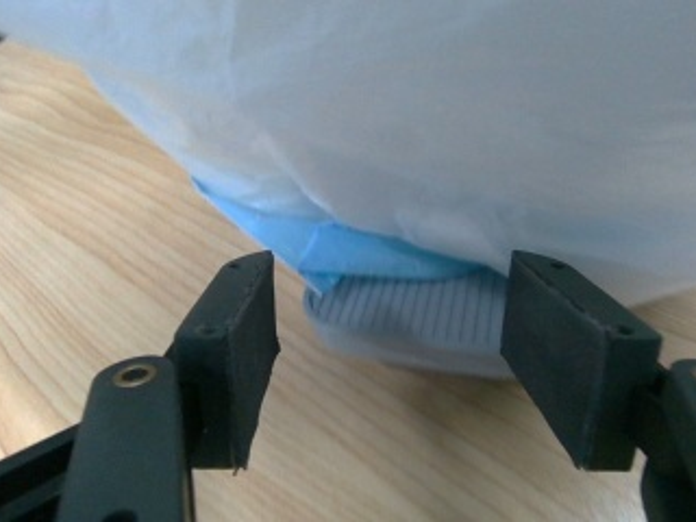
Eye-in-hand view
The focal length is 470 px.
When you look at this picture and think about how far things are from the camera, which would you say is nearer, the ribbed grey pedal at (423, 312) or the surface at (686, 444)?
The surface at (686, 444).
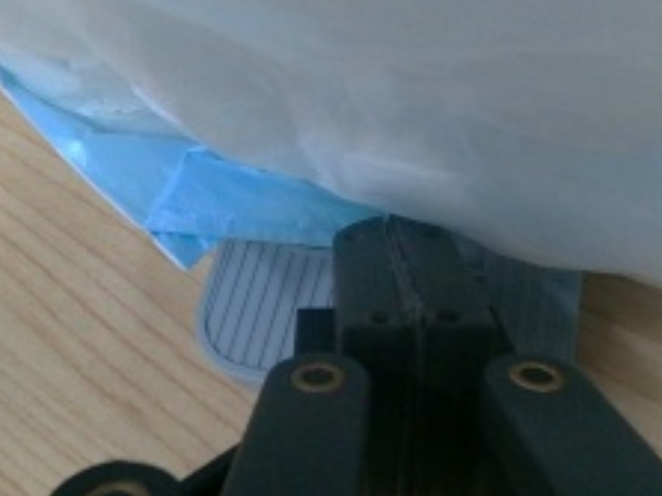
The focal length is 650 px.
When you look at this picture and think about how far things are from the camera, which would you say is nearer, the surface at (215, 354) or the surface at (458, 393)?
The surface at (458, 393).
